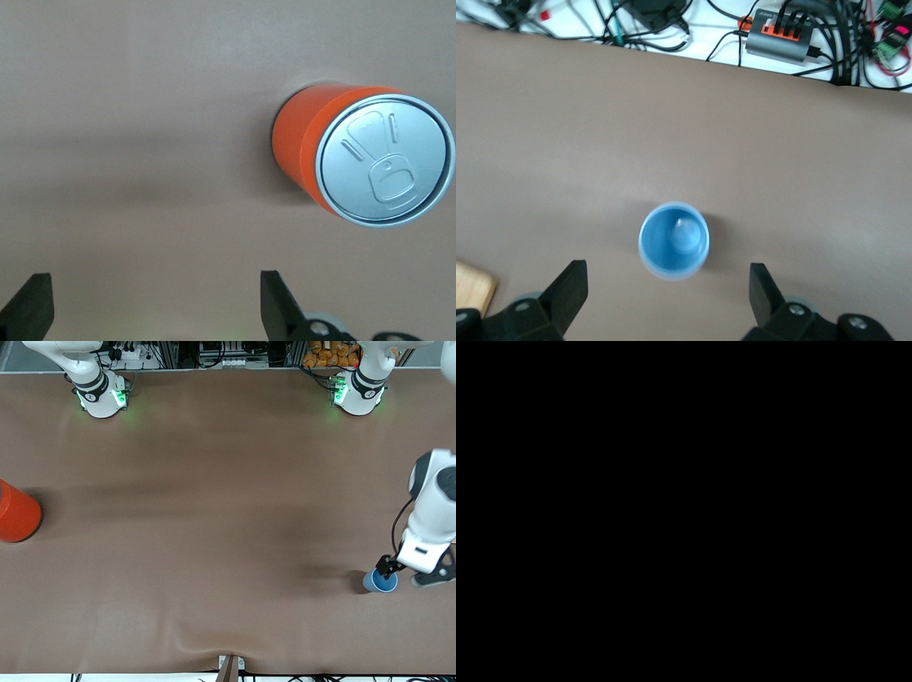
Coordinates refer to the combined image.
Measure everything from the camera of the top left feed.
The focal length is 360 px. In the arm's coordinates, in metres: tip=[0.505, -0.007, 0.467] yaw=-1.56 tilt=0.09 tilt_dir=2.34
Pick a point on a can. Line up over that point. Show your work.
Can: at (364, 157)
Spot straight below the gripper: (188, 134)
Offset right in the picture ≈ 0.217 m
Offset up in the picture ≈ 0.000 m
Picture right, in the arm's axes = (cos(yaw), sin(yaw)) = (cos(-1.56), sin(-1.56)) = (0.011, -1.000)
Picture up, in the arm's axes = (-sin(yaw), cos(yaw)) = (1.000, 0.011)
Move = offset right * picture right + offset up * picture up = 0.217 * (0.011, -1.000) + 0.000 * (1.000, 0.011) = (0.002, -0.217) m
New position = tip + move = (0.505, -0.007) + (0.002, -0.217) = (0.507, -0.224) m
Distance to move = sqrt(0.002^2 + (-0.217)^2) = 0.217 m
Lined up before moving (within 0.02 m)? 0.217 >= 0.02, so no
